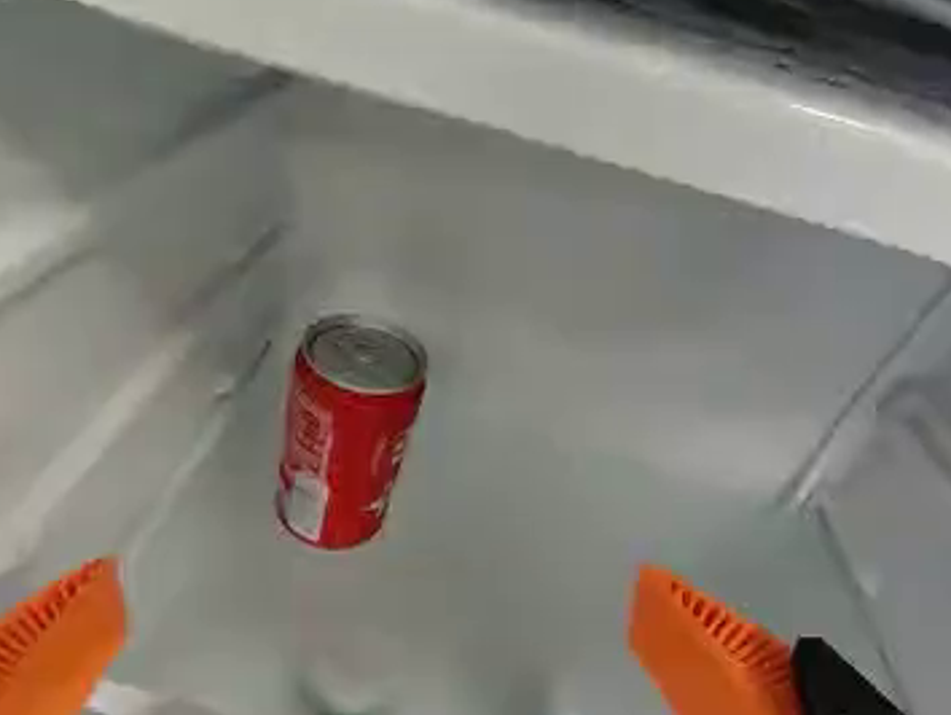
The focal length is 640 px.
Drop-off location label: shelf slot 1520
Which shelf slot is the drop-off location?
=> The drop-off location is shelf slot 1520.
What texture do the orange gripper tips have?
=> Ridged, with small slots
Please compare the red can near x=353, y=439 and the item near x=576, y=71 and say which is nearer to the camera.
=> the item near x=576, y=71
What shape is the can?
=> Cylindrical
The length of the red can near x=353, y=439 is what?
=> 11.1 centimetres
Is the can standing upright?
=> Yes, the can is standing upright.
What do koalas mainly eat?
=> Eucalyptus leaves
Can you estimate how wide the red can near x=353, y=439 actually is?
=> 5.4 centimetres
